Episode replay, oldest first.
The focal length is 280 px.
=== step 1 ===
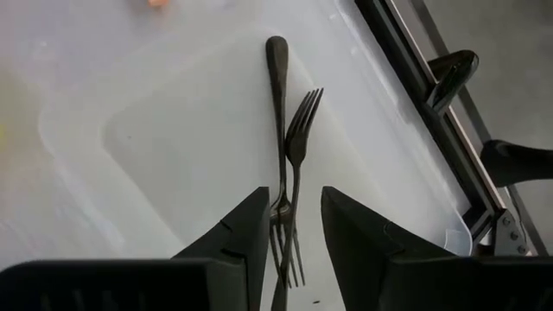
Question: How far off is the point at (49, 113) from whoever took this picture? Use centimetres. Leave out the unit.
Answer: 18.9

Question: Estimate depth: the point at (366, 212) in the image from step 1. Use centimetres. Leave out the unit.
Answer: 8.4

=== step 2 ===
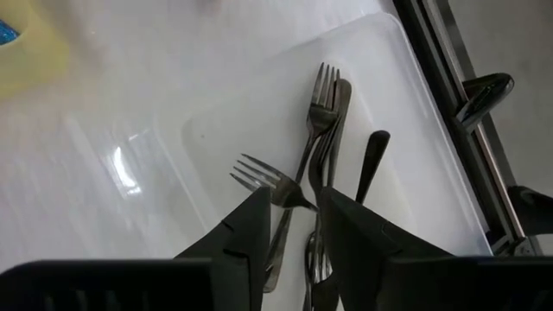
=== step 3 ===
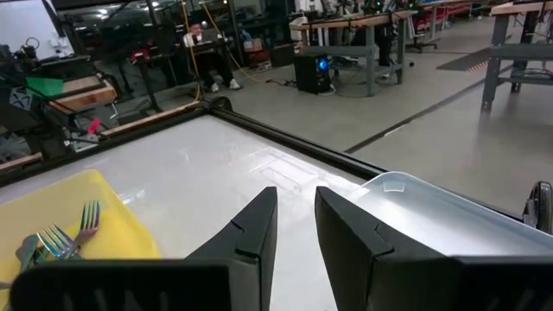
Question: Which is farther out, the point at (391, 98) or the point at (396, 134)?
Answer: point at (391, 98)

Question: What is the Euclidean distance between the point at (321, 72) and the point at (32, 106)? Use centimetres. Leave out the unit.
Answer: 324.3

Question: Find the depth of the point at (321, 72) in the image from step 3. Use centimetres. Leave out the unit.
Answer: 348.1

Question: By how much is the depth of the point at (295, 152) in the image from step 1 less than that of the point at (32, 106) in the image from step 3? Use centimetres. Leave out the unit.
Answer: 30.8

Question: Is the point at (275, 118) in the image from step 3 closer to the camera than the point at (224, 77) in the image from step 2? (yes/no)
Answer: No

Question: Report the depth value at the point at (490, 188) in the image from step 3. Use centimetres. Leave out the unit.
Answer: 156.1

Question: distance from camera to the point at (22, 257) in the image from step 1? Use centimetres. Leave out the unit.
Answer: 18.3

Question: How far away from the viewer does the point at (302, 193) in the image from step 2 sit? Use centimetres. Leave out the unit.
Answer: 24.2

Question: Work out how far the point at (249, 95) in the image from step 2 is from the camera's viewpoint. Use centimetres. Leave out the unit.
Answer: 24.0

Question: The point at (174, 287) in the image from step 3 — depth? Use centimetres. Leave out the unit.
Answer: 3.5

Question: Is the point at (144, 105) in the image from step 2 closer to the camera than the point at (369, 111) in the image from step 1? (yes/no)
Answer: Yes

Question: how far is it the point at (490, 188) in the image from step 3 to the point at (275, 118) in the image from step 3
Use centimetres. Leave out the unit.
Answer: 209.0

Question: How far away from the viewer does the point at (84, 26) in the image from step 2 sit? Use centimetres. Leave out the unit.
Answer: 21.0

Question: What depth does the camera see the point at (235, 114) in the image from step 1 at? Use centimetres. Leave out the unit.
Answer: 22.9

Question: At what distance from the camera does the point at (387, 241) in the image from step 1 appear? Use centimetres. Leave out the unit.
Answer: 6.7

